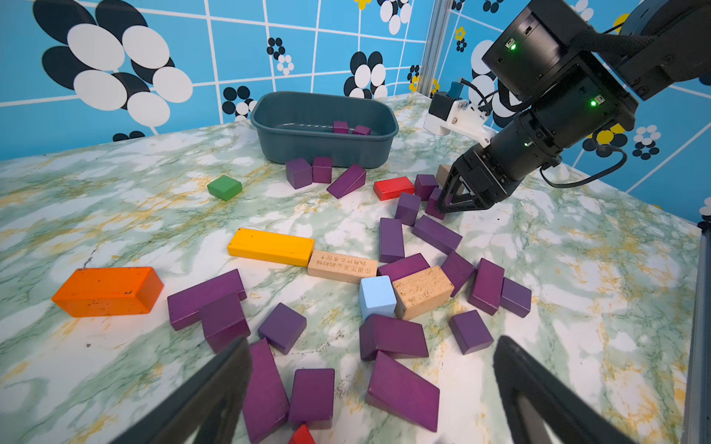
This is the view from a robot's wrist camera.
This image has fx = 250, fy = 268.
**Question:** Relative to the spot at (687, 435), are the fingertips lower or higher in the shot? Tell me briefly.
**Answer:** The fingertips are higher in the shot.

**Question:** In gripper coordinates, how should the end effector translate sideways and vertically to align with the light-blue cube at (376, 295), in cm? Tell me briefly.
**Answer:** Go 0.9 centimetres to the right and 9.0 centimetres down.

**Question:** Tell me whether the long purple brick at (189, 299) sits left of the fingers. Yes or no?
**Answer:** yes

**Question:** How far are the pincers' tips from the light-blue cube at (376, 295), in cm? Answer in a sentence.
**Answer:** The Euclidean distance from the gripper fingertips to the light-blue cube at (376, 295) is 14.7 centimetres.

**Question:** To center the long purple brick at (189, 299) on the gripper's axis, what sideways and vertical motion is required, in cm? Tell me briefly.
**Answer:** It's 16.3 centimetres to the left and 8.5 centimetres down.

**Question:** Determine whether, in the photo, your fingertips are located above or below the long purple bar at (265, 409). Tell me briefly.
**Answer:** In the photo, the fingertips are above the long purple bar at (265, 409).

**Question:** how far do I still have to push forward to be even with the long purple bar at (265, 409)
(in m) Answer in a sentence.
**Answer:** Looking down the gripper's axis, the fingertips are behind the long purple bar at (265, 409) by 0.037 metres.

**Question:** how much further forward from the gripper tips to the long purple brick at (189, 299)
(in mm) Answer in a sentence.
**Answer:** The long purple brick at (189, 299) lies ahead of the gripper tips, along the gripper axis, by 105 millimetres.

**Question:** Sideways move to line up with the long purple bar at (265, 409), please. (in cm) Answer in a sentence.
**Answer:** The sideways correction needed to align the end effector with the long purple bar at (265, 409) is 7.4 centimetres to the left.

